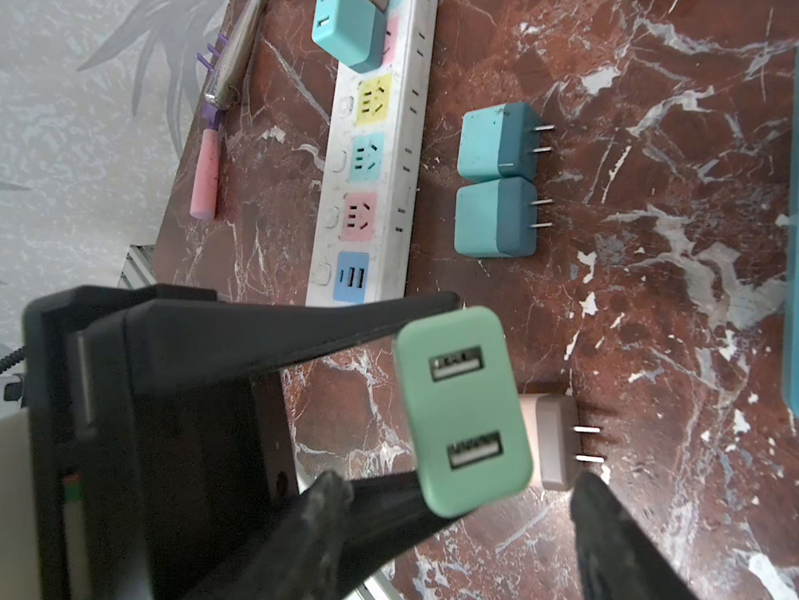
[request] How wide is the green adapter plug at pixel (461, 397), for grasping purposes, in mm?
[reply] Around 25 mm, I'd say.
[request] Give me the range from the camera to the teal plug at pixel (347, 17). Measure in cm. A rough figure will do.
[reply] Somewhere near 28 cm.
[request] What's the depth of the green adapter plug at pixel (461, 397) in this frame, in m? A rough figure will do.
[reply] Estimated at 0.09 m.
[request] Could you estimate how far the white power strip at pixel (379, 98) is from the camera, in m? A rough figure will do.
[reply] It's about 0.31 m away.
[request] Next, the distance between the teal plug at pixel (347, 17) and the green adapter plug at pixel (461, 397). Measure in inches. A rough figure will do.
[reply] About 11 in.
